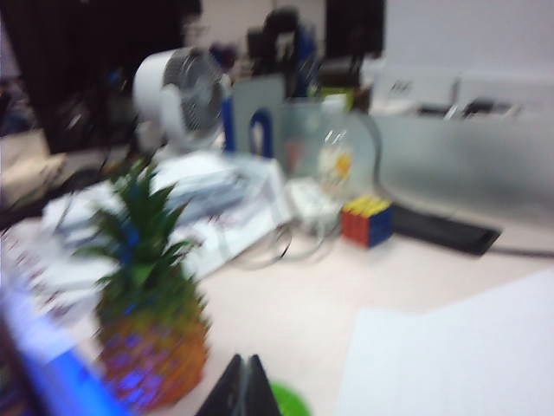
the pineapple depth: 330 millimeters
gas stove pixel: not in frame
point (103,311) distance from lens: 339 millimeters
